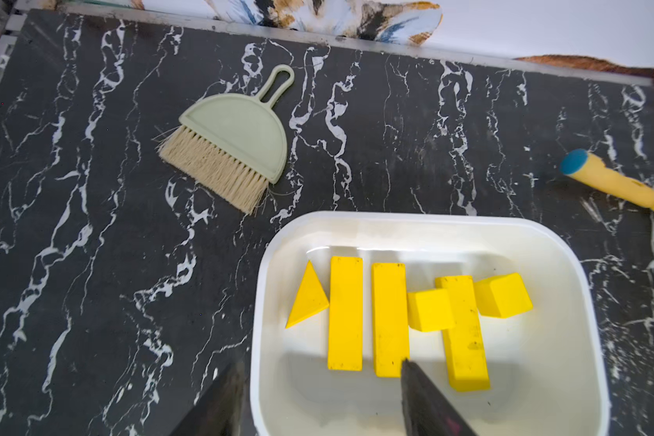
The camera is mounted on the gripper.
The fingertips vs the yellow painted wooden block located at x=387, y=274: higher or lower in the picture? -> Lower
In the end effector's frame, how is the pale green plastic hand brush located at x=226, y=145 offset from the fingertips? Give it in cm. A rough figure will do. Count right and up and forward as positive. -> -10, +4, +21
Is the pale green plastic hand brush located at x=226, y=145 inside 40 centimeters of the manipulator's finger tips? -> Yes
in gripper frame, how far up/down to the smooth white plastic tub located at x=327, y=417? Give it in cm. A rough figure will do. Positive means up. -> -14
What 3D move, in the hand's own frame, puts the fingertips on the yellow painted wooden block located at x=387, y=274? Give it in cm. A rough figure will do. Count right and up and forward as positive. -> +6, -5, +13
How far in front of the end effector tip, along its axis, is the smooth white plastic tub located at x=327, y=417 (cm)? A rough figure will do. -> 7
